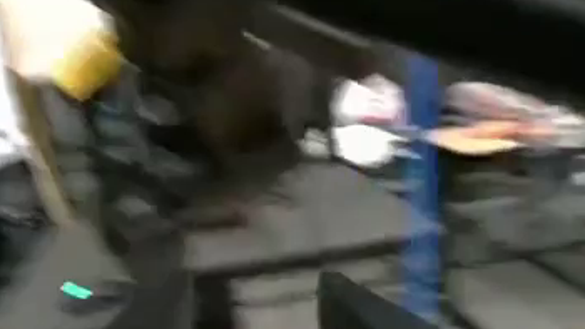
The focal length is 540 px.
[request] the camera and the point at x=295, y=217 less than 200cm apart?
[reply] yes
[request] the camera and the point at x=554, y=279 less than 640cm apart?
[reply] yes
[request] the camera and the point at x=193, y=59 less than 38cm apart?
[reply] yes
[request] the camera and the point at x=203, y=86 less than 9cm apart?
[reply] no
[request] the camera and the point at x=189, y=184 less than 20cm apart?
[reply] no
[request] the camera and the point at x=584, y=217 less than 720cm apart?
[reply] yes
